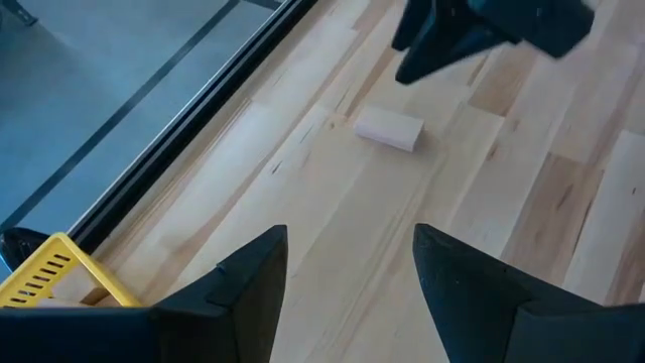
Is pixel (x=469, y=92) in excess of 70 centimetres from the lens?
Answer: no
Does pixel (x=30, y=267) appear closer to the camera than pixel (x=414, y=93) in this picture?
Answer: yes
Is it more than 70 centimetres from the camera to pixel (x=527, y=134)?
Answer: no
